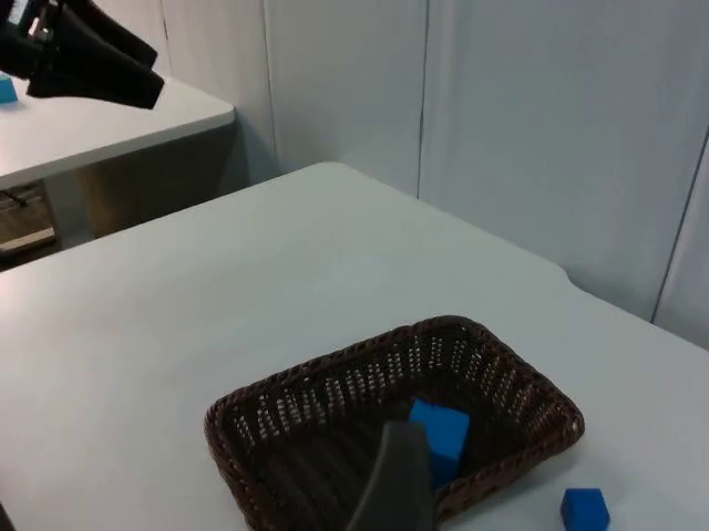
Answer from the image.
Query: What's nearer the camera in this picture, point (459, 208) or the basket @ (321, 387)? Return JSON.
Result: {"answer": "basket @ (321, 387)"}
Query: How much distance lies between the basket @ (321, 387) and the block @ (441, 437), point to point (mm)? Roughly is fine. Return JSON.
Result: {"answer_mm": 129}
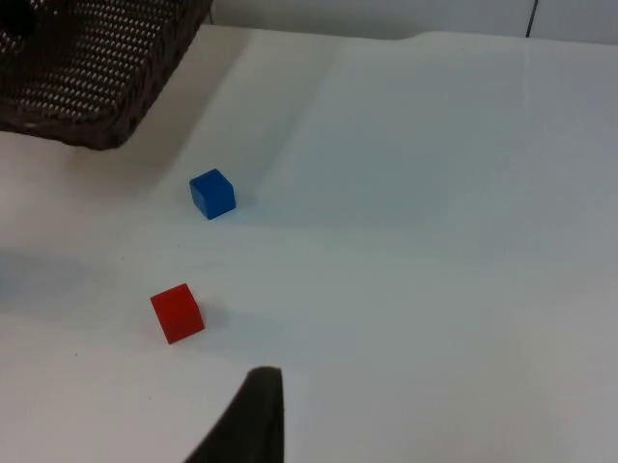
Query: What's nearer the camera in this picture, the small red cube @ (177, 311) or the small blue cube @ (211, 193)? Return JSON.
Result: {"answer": "small red cube"}
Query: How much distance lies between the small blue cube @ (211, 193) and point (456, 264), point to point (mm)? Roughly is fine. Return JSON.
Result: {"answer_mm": 218}
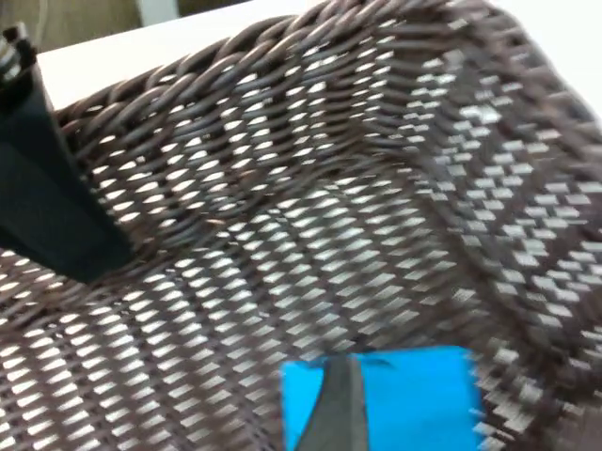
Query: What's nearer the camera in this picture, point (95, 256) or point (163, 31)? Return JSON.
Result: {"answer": "point (95, 256)"}
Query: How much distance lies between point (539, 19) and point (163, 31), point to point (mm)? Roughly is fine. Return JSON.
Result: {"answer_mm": 382}
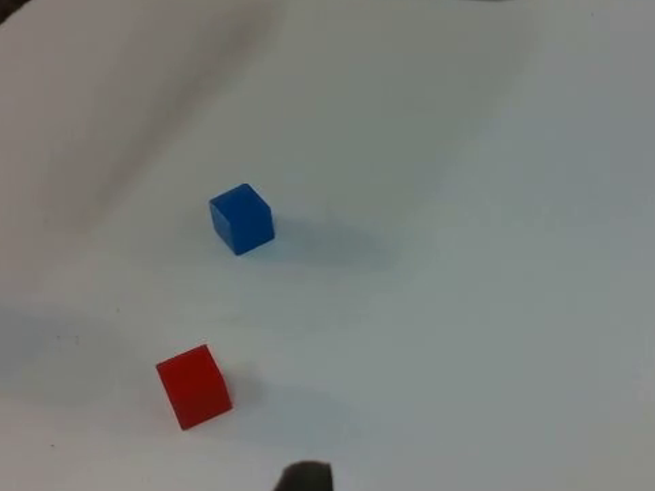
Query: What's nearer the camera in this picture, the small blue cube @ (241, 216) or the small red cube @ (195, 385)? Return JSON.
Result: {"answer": "small red cube"}
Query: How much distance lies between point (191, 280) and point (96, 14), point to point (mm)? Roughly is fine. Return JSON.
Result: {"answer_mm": 336}
